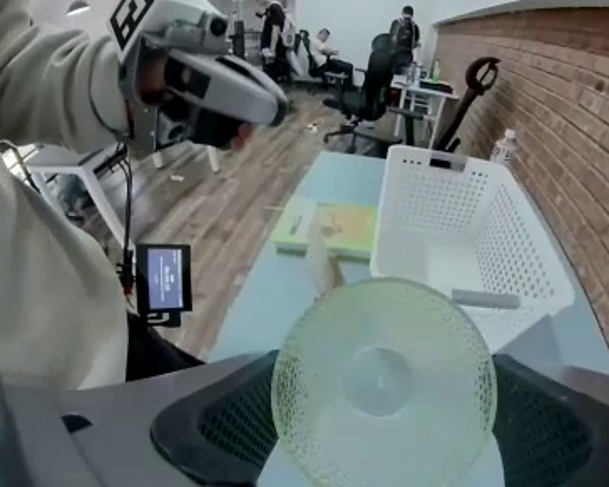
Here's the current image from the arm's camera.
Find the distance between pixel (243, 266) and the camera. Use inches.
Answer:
It's about 63.2 inches away.
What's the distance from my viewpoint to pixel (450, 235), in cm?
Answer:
Maybe 53.8 centimeters.
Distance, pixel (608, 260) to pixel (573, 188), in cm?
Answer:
25.5 centimeters or so.
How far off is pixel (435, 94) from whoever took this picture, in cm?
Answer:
Roughly 175.5 centimeters.
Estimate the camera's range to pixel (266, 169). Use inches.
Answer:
Somewhere near 94.6 inches.
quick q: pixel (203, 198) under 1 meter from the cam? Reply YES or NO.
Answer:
NO
